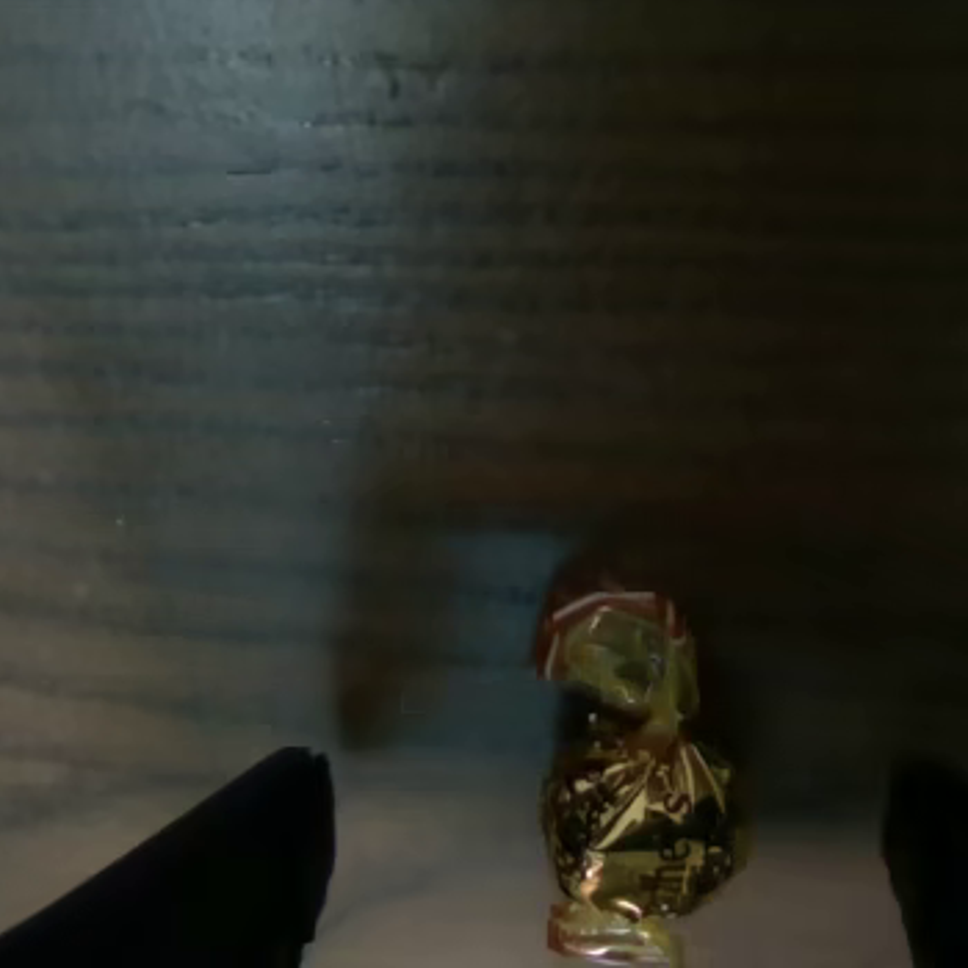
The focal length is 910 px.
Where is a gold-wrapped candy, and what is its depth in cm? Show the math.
Location: (631, 775)
Endpoints: (546, 782), (731, 769)
Size in the image = √((731 − 546)² + (782 − 769)²) = 185 px
Actual size ≈ 2.0 cm
Distance from the camera = focal length × actual size / size in the image = 910 × 2.0 / 185 = 9.8 cm
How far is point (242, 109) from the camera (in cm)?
7.4
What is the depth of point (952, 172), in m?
0.075
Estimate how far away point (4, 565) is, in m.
0.095
